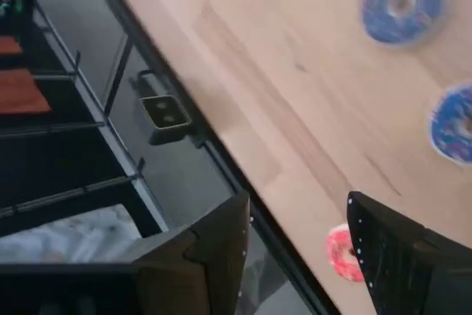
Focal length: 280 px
Q1. Is the small blue donut near (397, 27) located at a straight-line distance of at most 0.32 meters from the gripper's fingertips? Reply YES or NO.
A1. YES

Q2. Which direction on screen, down or up, brings the small blue donut near (397, 27) to the pink donut near (341, 254)?
A2. down

Q3. Quick one: is the pink donut near (341, 254) right or left of the gripper in the frame?
A3. right

